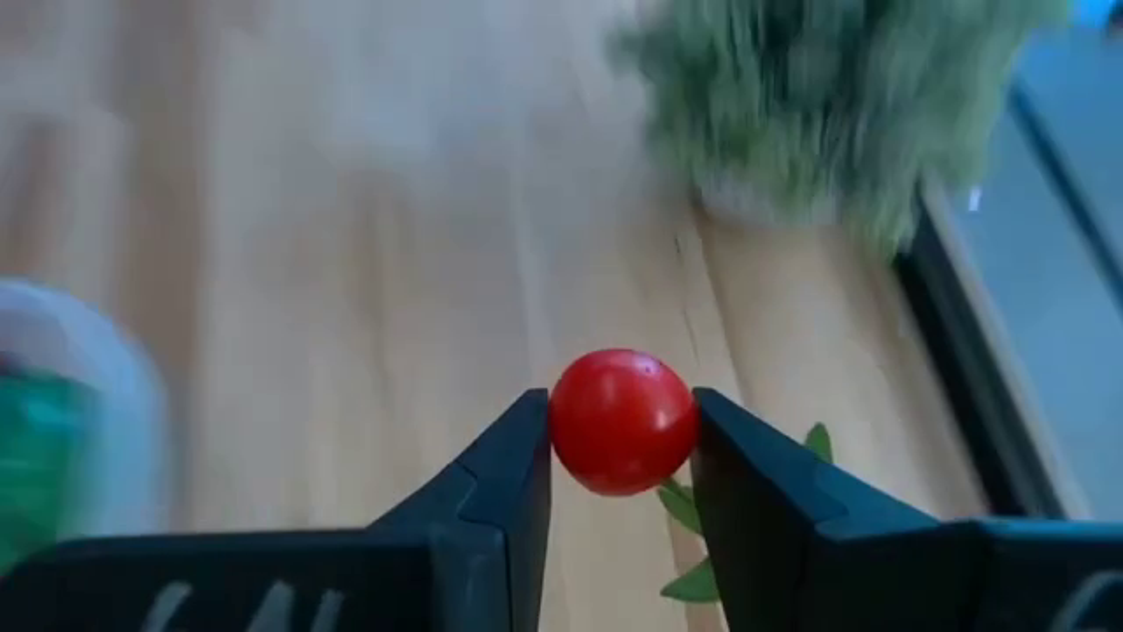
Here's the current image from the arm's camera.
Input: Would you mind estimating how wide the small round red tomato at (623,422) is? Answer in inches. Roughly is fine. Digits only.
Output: 1
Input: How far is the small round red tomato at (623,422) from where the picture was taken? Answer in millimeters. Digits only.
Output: 91
